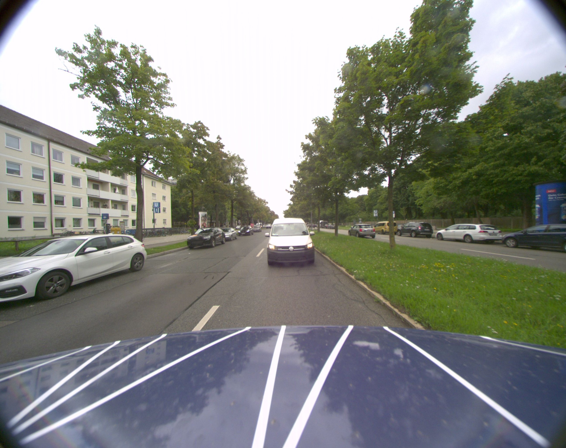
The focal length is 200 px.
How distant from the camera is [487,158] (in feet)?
60.2

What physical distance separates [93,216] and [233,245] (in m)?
29.1

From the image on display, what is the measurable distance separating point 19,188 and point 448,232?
43.7 meters

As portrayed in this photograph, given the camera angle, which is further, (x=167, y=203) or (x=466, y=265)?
(x=167, y=203)

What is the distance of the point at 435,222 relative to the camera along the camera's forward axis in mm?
44850

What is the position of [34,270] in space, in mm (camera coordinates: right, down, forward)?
(-5657, 1009, 4498)

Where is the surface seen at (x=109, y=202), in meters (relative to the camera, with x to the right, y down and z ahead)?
(-29.72, -4.04, 33.73)

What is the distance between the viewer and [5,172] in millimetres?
20855

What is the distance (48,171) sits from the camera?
81.3 feet

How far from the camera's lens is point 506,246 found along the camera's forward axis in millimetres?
12184

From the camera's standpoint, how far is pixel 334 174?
8.08 meters

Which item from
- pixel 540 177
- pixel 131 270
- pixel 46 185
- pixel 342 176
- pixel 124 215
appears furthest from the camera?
pixel 124 215

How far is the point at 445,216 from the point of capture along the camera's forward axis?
4808cm

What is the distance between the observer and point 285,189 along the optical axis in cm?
2423

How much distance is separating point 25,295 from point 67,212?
3308 cm

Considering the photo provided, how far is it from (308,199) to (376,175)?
54.1ft

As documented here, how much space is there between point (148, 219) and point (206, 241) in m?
38.0

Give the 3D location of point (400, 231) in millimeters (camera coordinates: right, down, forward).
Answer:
(13849, 643, 23728)

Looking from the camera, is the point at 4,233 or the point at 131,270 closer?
the point at 131,270

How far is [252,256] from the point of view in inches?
418

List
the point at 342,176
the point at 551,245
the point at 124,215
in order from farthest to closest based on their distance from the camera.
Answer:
1. the point at 124,215
2. the point at 551,245
3. the point at 342,176

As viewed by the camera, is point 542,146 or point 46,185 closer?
point 542,146

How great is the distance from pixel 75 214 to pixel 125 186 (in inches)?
448
